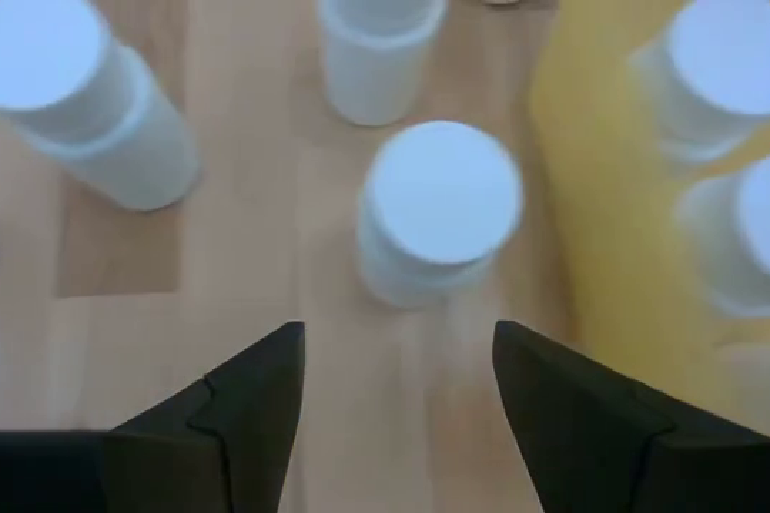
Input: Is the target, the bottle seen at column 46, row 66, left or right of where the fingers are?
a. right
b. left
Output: b. left
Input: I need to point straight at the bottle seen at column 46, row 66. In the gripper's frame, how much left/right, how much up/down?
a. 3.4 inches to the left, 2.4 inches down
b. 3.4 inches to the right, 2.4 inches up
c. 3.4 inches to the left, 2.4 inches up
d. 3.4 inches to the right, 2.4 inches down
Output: c. 3.4 inches to the left, 2.4 inches up
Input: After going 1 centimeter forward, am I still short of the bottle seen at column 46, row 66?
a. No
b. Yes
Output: b. Yes
